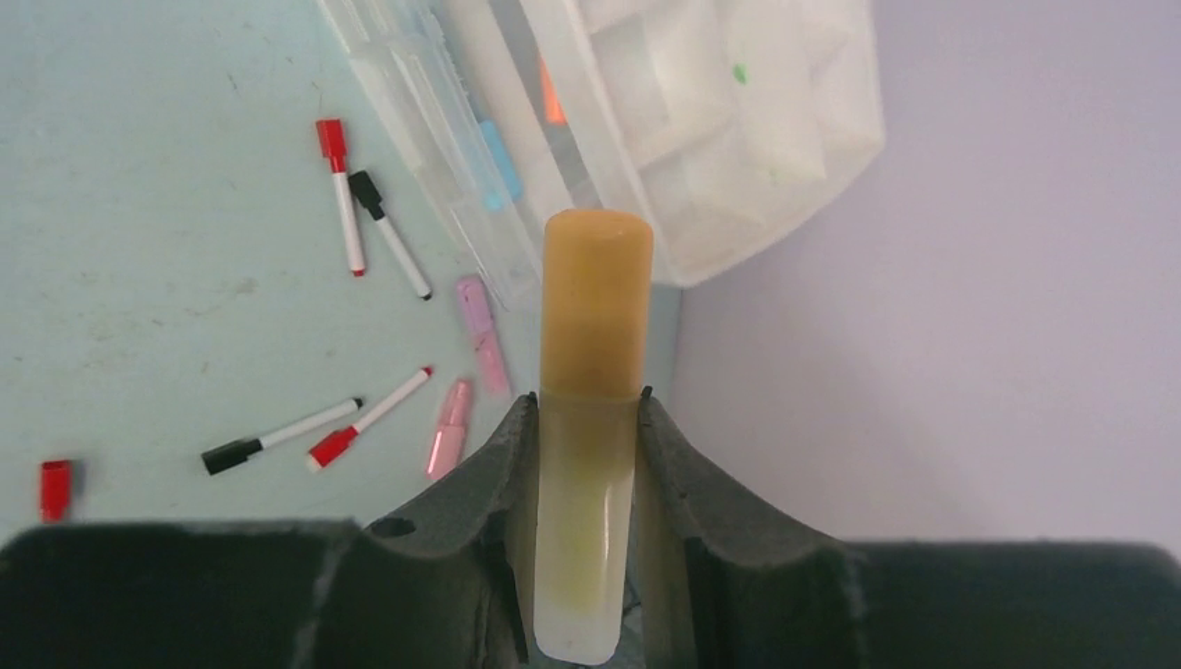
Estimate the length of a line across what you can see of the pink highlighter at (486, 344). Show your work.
Actual span ≈ 10.7 cm
Edge pixels: (466, 276), (501, 394)
Apparent span = √((501 - 466)² + (394 - 276)²) = 123 px
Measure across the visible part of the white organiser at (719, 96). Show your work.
Actual span ≈ 31.8 cm
Edge pixels: (401, 153), (875, 153)
Apparent span = 875 - 401 = 474 px
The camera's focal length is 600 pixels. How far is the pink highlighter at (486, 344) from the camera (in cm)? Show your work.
Depth = focal length · actual span / apparent span = 600 · 10.7 / 123 = 52.2 cm
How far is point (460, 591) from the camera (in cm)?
5.0
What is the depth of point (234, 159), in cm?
36.4
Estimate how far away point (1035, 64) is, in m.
0.425
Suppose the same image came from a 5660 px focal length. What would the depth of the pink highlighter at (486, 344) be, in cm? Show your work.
Depth = focal length · actual span / apparent span = 5660 · 10.7 / 123 = 492.4 cm
